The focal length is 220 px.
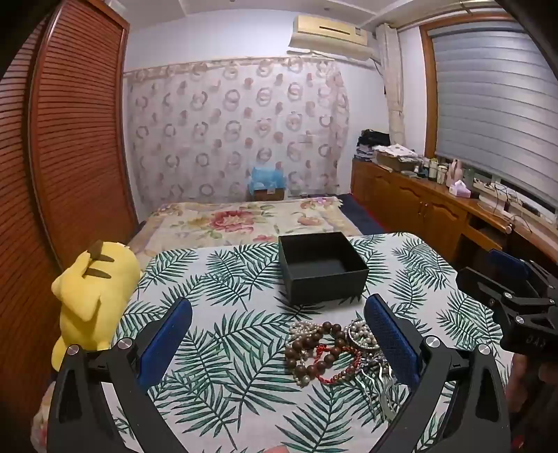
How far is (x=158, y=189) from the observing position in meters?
1.985

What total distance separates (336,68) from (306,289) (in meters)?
2.415

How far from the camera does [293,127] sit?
6.518ft

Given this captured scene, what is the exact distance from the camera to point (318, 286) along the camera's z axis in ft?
1.023

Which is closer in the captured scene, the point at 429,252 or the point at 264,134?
the point at 429,252

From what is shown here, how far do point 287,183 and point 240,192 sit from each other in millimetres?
510

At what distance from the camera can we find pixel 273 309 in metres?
0.320

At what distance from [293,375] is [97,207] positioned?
109.1 cm

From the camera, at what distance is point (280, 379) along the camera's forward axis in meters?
0.217

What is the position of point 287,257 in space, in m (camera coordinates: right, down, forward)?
(0.018, 0.039, 0.417)

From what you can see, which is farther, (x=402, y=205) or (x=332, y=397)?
(x=402, y=205)

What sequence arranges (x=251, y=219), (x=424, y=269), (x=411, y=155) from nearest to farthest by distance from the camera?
1. (x=424, y=269)
2. (x=251, y=219)
3. (x=411, y=155)

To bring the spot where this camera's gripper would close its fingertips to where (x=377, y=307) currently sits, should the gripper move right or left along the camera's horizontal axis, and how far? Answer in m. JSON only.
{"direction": "right", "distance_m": 0.049}

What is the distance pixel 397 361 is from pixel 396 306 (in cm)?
28.9

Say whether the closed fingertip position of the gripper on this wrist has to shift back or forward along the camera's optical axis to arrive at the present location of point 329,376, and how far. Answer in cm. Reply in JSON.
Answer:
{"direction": "forward", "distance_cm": 8.6}

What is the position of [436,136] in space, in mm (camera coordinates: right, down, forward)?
(1488, -958, 1454)

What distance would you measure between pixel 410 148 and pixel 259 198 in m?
1.649

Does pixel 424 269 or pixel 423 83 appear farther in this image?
pixel 423 83

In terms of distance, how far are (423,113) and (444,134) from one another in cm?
31.0

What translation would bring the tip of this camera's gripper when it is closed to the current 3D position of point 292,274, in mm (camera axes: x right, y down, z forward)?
(25, 33, 262)

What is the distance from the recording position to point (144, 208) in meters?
2.035

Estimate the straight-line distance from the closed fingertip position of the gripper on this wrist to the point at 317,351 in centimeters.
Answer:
17.3

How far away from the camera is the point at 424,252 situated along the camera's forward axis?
44.3cm

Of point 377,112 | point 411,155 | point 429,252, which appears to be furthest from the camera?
point 377,112

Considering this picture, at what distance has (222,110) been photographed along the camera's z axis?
177.8 cm

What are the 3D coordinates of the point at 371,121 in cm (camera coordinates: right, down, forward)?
(106.0, -132.5, 203.0)

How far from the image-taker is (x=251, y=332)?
11.06 inches
